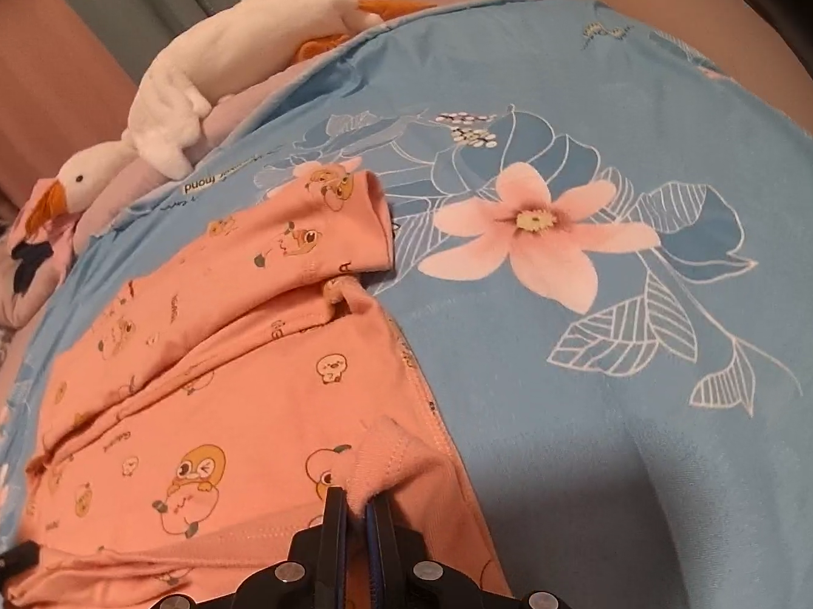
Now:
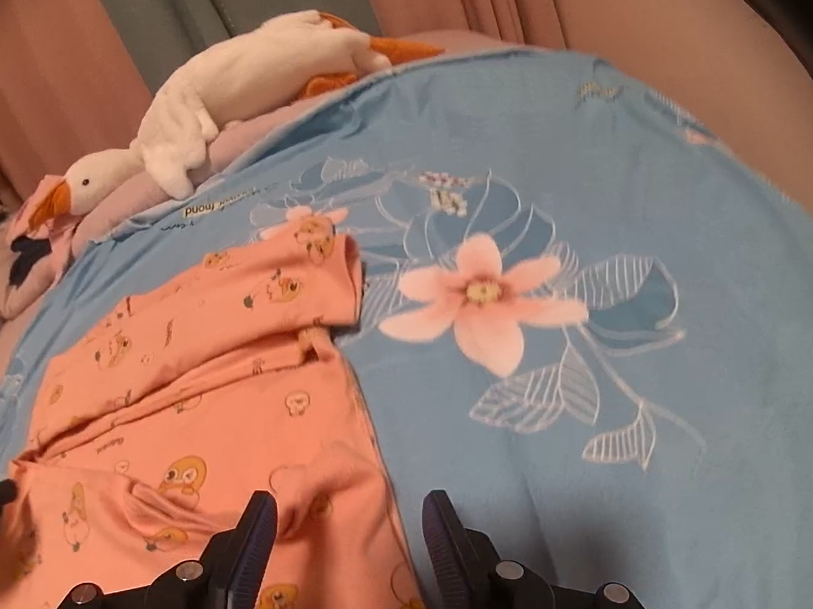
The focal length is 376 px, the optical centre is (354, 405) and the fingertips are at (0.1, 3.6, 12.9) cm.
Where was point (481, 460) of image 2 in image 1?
[574, 414]
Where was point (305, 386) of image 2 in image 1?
[339, 346]
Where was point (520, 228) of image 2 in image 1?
[560, 156]
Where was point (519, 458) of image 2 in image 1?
[618, 409]
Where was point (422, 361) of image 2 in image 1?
[480, 302]
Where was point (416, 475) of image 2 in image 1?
[495, 442]
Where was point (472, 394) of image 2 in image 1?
[547, 336]
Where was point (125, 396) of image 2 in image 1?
[129, 383]
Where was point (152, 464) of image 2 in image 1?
[163, 458]
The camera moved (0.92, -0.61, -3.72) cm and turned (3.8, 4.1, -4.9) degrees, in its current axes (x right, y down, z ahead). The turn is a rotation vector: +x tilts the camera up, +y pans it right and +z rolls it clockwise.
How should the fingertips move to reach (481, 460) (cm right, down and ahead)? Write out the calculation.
Same point in image 1: (574, 414)
Lens distortion: too large to triangulate
Depth ≈ 14.5 cm
Right of the camera ≈ 5.2 cm
Down from the camera ≈ 2.2 cm
Offset = (right, down, depth) − fingertips = (5.2, 2.2, 14.5) − (0.1, 3.6, 12.9) = (5.1, -1.4, 1.6) cm
If I closed now, would that point be between the fingertips? no
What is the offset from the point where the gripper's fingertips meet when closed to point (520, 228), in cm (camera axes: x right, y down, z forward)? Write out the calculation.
Same point in image 1: (560, 156)
Lens distortion: too large to triangulate
Depth ≈ 21.5 cm
Right of the camera ≈ 11.2 cm
Down from the camera ≈ -11.9 cm
Offset = (right, down, depth) − fingertips = (11.2, -11.9, 21.5) − (0.1, 3.6, 12.9) = (11.1, -15.5, 8.6) cm
If I closed now, would that point be between the fingertips? no
